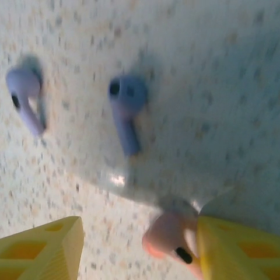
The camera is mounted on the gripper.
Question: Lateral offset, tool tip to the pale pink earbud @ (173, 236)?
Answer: right by 1.4 centimeters

